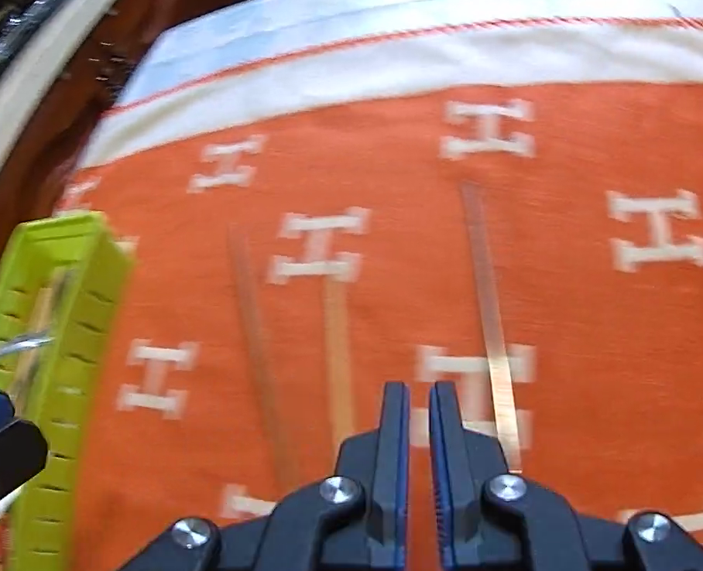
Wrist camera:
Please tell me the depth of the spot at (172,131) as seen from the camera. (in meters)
around 0.354 m
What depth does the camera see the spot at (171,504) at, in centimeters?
around 21.2 cm
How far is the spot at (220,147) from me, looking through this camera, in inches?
around 12.6 in
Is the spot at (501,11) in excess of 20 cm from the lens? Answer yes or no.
yes
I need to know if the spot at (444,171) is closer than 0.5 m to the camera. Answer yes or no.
yes
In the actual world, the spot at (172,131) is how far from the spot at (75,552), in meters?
around 0.315 m
